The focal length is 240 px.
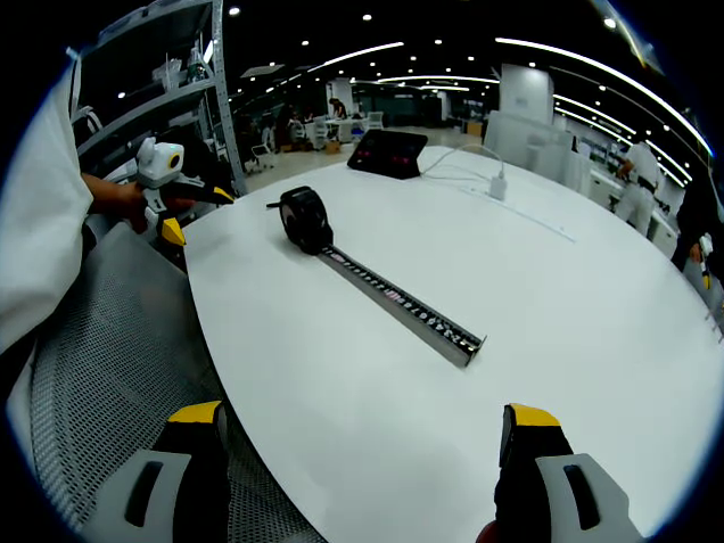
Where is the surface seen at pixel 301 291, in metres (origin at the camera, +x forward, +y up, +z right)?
(0.262, -0.022, -0.068)

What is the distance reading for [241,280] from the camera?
0.956ft

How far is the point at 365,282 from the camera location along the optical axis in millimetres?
265

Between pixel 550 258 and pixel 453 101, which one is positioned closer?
pixel 550 258

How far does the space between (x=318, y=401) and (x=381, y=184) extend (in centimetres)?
45.8

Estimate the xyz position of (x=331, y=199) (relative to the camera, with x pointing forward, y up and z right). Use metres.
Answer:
(0.491, 0.152, -0.064)

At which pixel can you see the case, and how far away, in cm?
(305,217), 31.4 cm

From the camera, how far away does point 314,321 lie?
9.00 inches

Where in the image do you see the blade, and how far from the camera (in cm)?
[400,307], 23.3 cm

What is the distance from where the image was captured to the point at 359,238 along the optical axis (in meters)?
0.341

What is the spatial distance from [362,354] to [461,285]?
0.440 feet

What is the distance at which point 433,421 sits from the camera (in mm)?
146

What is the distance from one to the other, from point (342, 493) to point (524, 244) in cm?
37.8

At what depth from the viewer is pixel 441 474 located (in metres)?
0.113

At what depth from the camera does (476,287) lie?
24.6 cm

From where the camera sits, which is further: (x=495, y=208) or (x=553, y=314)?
(x=495, y=208)

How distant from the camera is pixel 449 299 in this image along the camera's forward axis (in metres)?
0.236

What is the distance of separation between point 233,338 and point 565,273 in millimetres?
424

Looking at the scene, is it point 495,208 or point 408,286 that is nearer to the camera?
point 408,286
